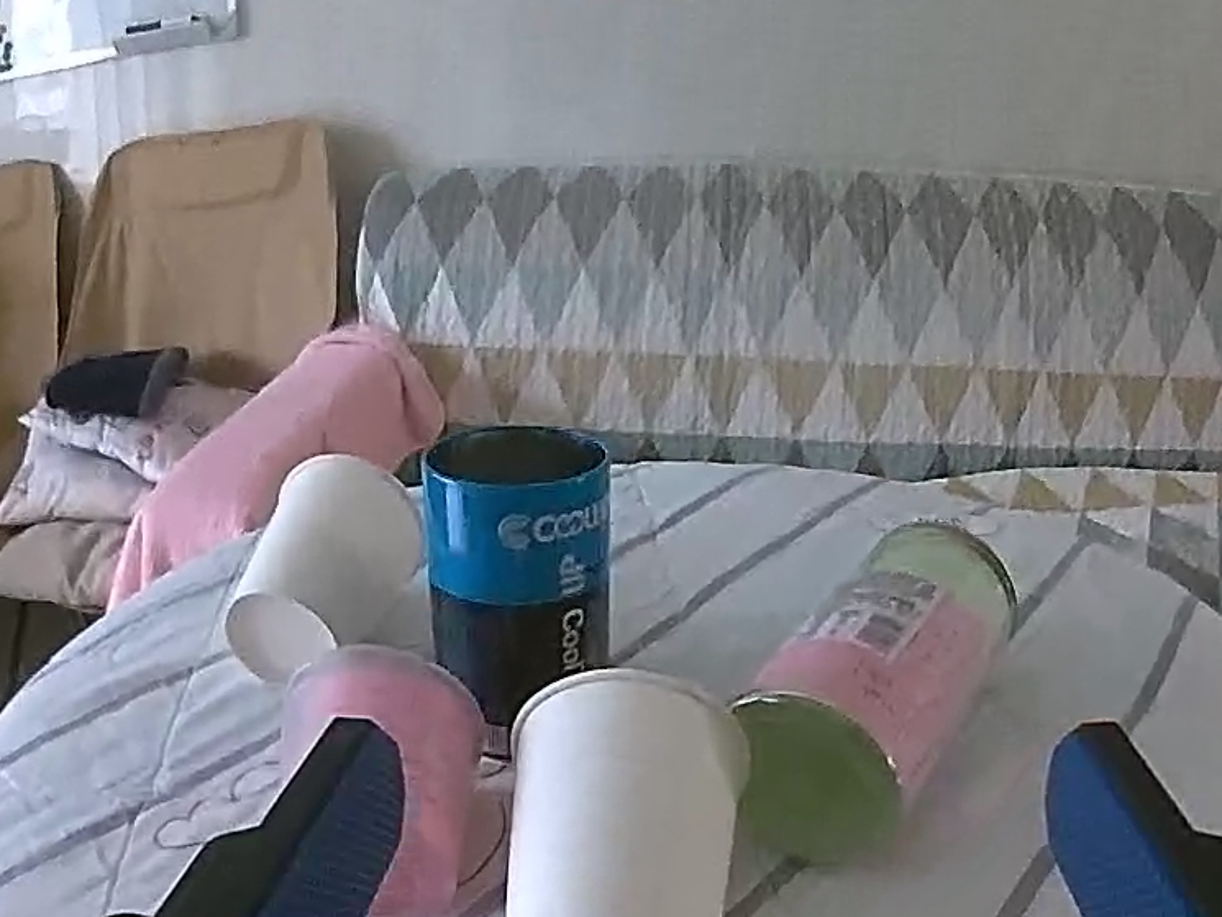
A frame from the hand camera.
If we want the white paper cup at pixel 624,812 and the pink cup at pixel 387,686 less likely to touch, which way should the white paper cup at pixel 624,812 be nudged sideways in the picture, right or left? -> Right.
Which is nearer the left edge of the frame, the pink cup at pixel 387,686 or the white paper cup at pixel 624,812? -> The pink cup.
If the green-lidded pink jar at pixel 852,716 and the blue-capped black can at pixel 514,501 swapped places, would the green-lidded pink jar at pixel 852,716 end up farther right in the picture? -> No.
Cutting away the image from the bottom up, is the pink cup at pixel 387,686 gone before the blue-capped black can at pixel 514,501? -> Yes.
